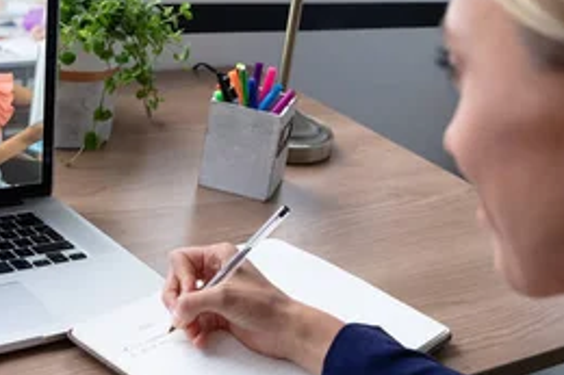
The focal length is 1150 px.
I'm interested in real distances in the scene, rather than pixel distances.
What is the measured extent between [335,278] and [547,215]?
0.56 metres

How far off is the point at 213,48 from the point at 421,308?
748 millimetres

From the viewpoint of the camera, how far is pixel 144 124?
1.50m

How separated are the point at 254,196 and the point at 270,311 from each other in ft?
1.10

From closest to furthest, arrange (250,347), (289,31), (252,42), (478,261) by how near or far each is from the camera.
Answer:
(250,347) < (478,261) < (289,31) < (252,42)

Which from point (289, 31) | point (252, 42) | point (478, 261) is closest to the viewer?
point (478, 261)

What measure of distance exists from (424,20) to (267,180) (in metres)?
0.80

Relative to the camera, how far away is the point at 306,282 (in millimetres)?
1123

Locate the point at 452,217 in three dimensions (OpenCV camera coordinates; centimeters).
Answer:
(20, 4, 135)

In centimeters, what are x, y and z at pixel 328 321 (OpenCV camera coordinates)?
(4, 12, 99)

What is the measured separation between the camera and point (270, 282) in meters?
1.04

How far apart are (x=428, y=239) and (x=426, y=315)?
0.64ft

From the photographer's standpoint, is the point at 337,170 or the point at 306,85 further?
the point at 306,85

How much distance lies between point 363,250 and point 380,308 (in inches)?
5.9

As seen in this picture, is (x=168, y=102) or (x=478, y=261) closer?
(x=478, y=261)

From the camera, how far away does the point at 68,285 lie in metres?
1.04

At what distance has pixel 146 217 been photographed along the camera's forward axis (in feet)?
4.01

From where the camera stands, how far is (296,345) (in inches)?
38.4

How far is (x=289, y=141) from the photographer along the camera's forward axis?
1444 millimetres

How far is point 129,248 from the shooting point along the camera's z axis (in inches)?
45.2

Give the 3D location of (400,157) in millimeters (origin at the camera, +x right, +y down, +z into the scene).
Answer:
(159, -41, 1537)

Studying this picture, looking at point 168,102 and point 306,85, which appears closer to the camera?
point 168,102

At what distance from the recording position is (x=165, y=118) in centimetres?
153
